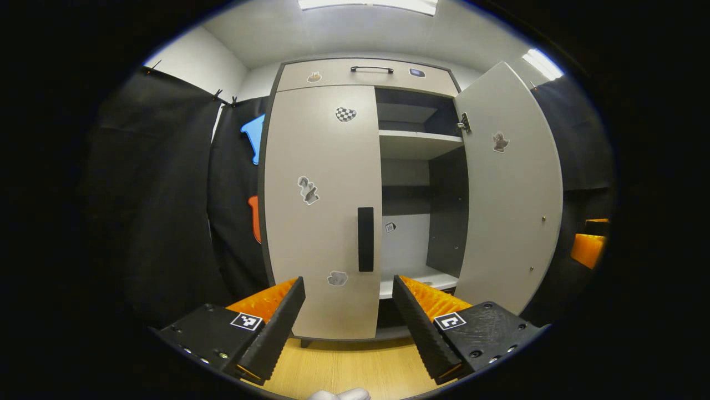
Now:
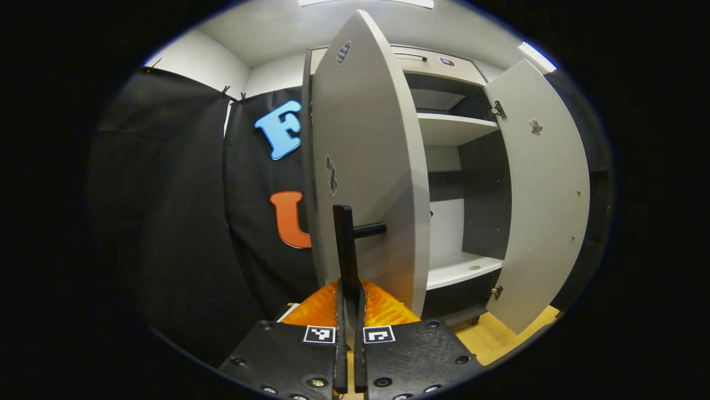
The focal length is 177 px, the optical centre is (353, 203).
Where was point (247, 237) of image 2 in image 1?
[226, 235]
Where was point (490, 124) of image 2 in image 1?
[454, 139]
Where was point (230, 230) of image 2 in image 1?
[211, 227]
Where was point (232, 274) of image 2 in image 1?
[211, 268]
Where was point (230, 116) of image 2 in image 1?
[220, 119]
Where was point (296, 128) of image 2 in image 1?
hidden
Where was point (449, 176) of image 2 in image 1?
[415, 191]
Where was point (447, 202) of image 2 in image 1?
[412, 216]
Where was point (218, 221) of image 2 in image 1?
[201, 218]
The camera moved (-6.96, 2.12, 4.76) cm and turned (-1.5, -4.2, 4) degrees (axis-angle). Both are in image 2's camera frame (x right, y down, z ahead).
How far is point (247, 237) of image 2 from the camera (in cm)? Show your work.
Same point in image 1: (226, 235)
Lens distortion: too large to triangulate
Estimated depth ≈ 69.6 cm
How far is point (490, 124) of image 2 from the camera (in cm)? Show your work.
Same point in image 1: (454, 139)
Lens distortion: too large to triangulate
Estimated depth ≈ 28.2 cm
